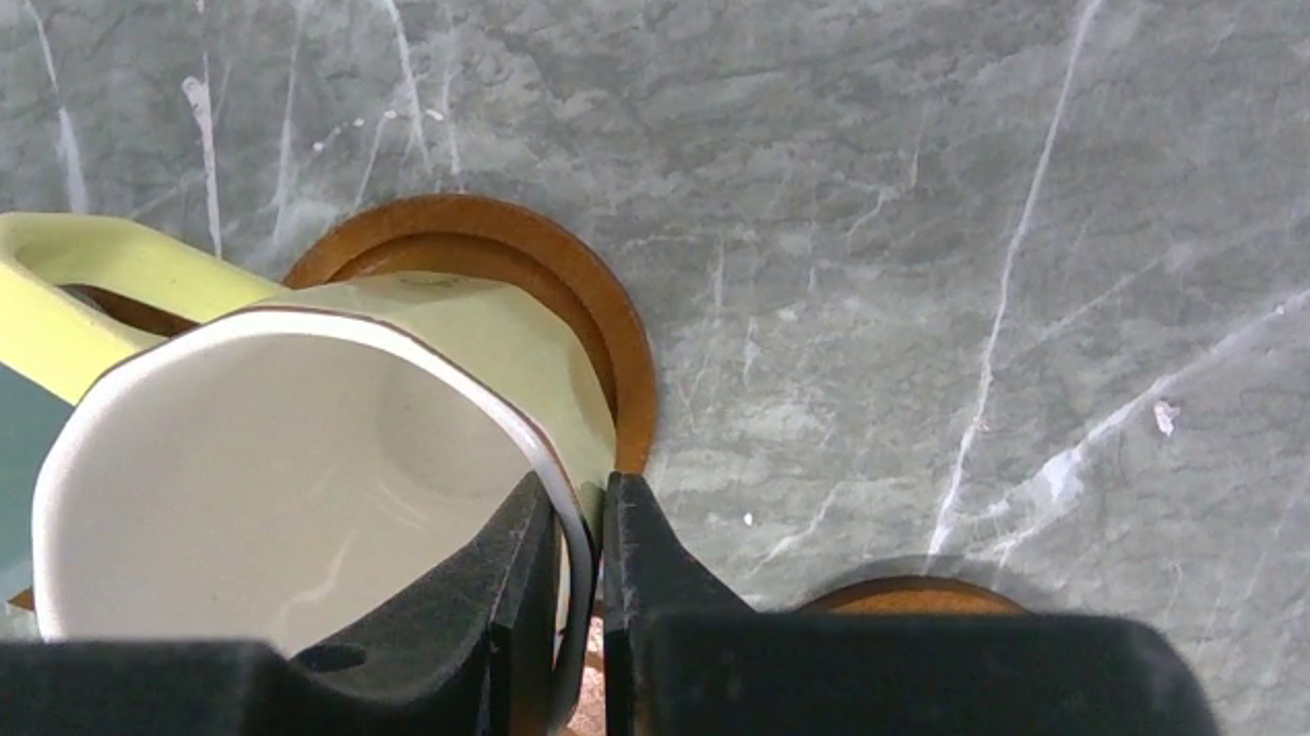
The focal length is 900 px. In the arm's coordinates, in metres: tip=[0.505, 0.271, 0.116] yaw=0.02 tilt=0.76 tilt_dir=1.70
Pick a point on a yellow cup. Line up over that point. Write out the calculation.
Yellow cup: at (298, 445)
Spot straight below the gripper: (636, 411)
Offset right in the image ≈ -0.058 m
Offset up in the image ≈ 0.004 m
Image right, in the arm's axes = (cos(yaw), sin(yaw)) = (cos(0.02), sin(0.02)) = (1.000, 0.020)
Image up, in the arm's axes = (-sin(yaw), cos(yaw)) = (-0.020, 1.000)
Move = offset right * image right + offset up * image up = -0.058 * (1.000, 0.020) + 0.004 * (-0.020, 1.000) = (-0.058, 0.003) m
New position = tip + move = (0.505, 0.271) + (-0.058, 0.003) = (0.447, 0.274) m
Distance to move = sqrt((-0.058)^2 + 0.003^2) = 0.058 m
Lined up before the move (within 0.02 m)? 0.058 >= 0.02, so no
